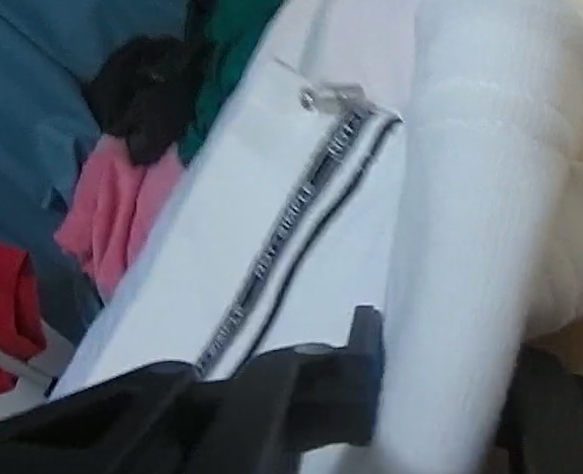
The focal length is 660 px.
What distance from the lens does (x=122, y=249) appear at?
118.4 centimetres

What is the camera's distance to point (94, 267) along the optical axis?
1.236 metres

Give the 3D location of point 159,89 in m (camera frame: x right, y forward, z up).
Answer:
(-0.236, 1.123, 0.251)

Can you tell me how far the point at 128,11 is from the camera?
1.393m

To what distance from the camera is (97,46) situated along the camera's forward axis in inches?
55.00

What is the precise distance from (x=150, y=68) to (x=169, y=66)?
0.182 feet

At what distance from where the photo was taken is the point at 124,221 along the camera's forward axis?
1.188 metres

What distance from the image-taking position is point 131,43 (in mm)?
1339

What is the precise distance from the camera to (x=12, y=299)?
1.185 m

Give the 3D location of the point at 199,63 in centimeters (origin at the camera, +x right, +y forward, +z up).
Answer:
(-15.9, 107.9, 28.7)

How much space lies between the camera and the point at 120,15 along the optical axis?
1.393m

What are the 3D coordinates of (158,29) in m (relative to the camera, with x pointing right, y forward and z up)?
(-0.309, 1.415, 0.455)

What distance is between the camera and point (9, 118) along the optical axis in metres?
1.381
